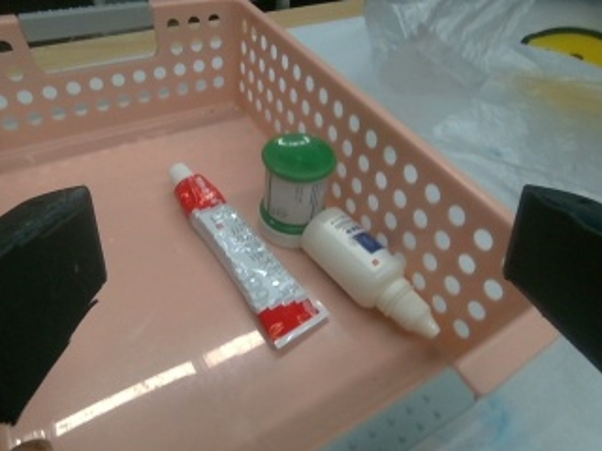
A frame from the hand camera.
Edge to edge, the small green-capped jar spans 3.2 cm.
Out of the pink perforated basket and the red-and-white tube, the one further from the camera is the red-and-white tube.
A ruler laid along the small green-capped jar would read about 5.6 cm.
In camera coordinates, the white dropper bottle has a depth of 20.0 cm.
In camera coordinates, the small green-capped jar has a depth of 20.7 cm.
